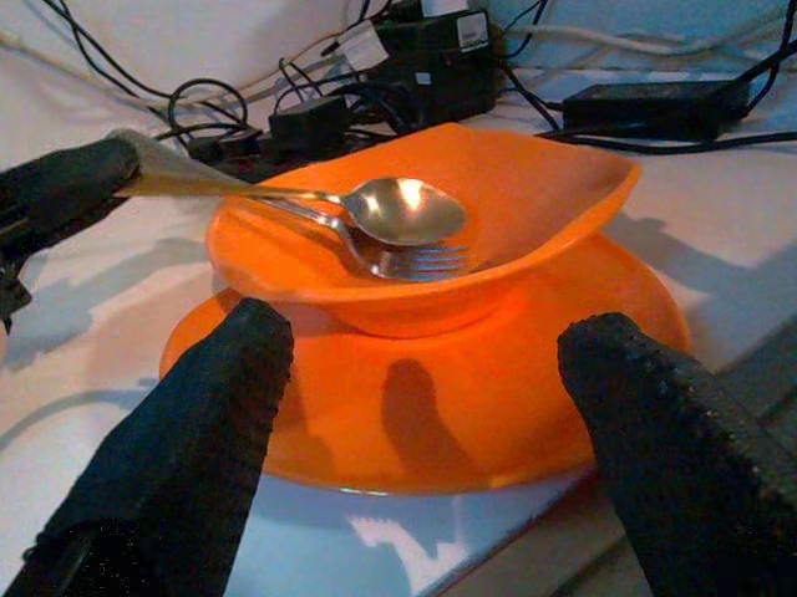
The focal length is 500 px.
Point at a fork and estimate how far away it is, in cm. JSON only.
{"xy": [427, 261], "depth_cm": 25.7}
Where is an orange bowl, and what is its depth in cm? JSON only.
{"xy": [536, 195], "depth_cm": 24.9}
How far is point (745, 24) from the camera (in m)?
0.362
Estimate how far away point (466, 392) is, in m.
0.188
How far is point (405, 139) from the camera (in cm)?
31.1
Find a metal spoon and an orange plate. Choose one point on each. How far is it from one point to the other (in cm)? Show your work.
Metal spoon: pixel (402, 212), depth ≈ 26.5 cm
Orange plate: pixel (466, 409), depth ≈ 18.0 cm
Offset across the image ≈ 8.8 cm
Depth offset = 26.5 - 18.0 = 8.5 cm
Distance = √(offset across the image² + depth offset²) = √(8.8² + 8.5²) = 12.2 cm
